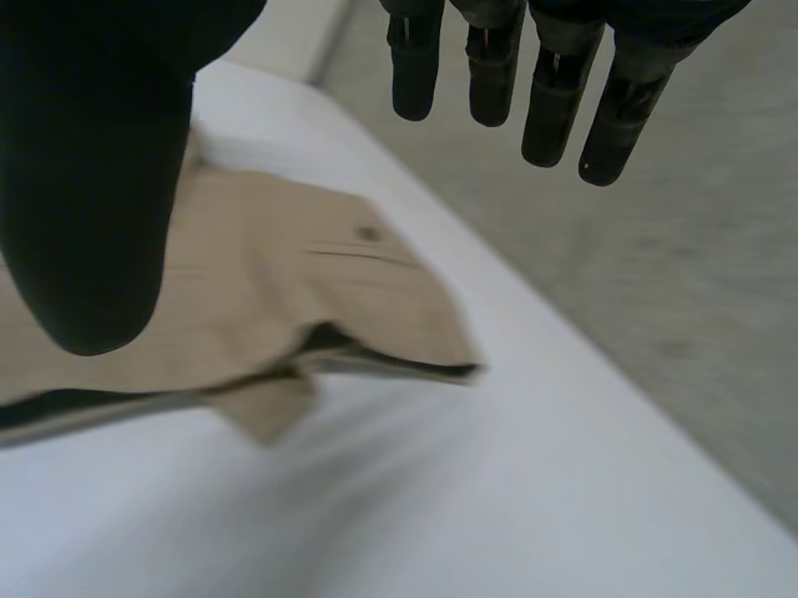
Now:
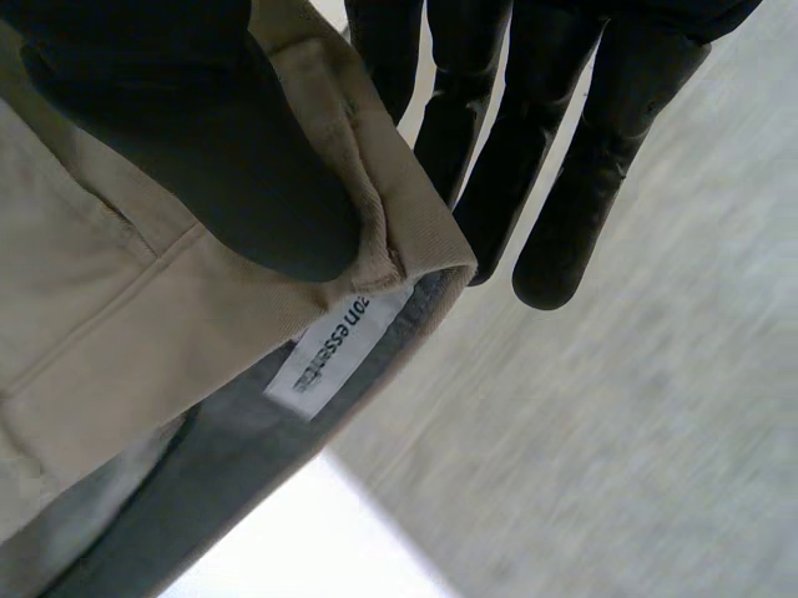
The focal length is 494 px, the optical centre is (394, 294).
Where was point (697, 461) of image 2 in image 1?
out of view
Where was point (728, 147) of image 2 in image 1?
out of view
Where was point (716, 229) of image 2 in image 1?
out of view
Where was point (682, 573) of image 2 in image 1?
out of view
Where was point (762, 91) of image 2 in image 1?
out of view
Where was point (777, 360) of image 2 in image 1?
out of view
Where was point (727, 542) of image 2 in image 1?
out of view
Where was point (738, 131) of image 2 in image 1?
out of view
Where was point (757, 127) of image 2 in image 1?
out of view
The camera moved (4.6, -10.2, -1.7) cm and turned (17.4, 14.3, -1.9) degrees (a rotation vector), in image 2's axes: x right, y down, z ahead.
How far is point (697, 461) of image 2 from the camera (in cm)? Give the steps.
In image 1: out of view, so can't triangulate
Depth ≈ 57.8 cm
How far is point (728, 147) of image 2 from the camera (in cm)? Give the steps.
In image 1: out of view, so can't triangulate
Depth ≈ 61.6 cm
